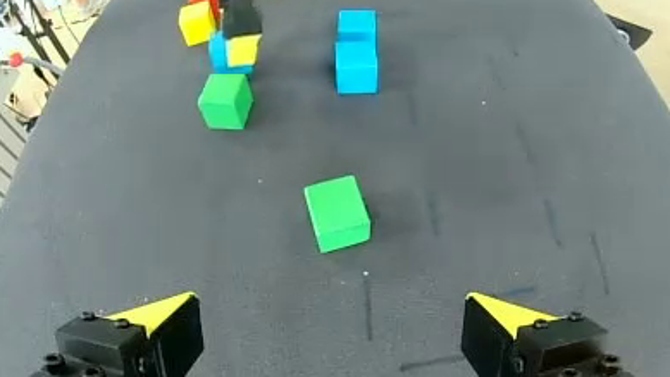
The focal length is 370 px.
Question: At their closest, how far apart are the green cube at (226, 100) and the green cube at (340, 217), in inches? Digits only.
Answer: 3.4

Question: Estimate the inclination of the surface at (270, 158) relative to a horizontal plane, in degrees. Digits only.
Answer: 0

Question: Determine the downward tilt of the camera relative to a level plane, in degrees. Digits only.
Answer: 61

